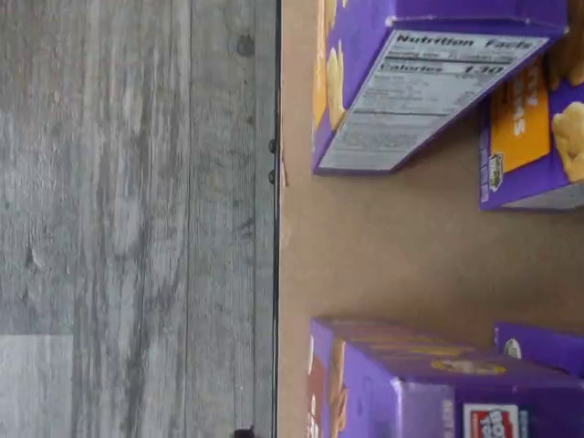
How far is the grey floor near (109, 201) from me, looking through this camera? A rough figure will do. Tell me briefly. Answer: Depth: 389 millimeters.
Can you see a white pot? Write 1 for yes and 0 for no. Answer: 0
